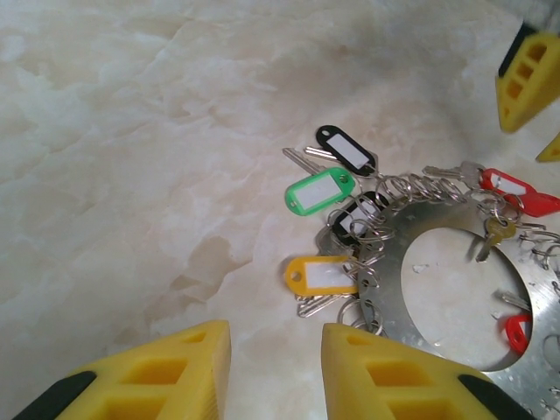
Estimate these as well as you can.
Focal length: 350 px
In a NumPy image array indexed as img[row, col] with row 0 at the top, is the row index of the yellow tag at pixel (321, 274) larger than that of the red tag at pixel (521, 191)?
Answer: yes
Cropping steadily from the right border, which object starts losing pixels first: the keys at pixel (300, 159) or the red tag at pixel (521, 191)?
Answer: the red tag
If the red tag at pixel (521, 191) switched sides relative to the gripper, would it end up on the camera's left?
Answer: yes
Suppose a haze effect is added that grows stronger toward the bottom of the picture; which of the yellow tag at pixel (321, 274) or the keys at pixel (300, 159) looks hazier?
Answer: the yellow tag
